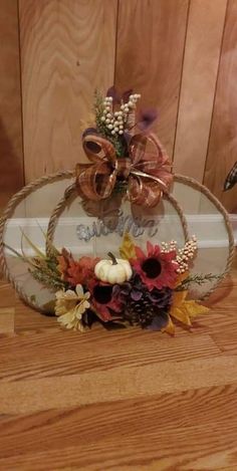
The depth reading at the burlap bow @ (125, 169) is 44.3in.
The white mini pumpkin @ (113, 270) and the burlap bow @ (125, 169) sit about 7.3in from each other.
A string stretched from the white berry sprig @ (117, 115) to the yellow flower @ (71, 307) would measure 14.3in.
